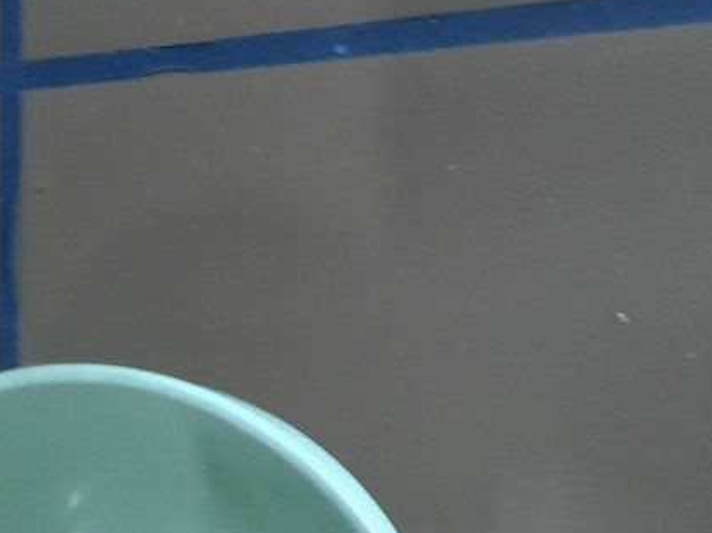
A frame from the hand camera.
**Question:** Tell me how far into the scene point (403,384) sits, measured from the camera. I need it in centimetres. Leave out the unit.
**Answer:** 25.6

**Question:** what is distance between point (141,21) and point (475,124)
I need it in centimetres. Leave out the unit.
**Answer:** 13.2

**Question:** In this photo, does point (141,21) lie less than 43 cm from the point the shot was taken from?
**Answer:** yes

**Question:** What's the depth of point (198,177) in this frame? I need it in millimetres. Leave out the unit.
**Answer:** 285

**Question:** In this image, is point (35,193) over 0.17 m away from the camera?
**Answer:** yes

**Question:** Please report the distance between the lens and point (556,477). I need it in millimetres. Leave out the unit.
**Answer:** 236

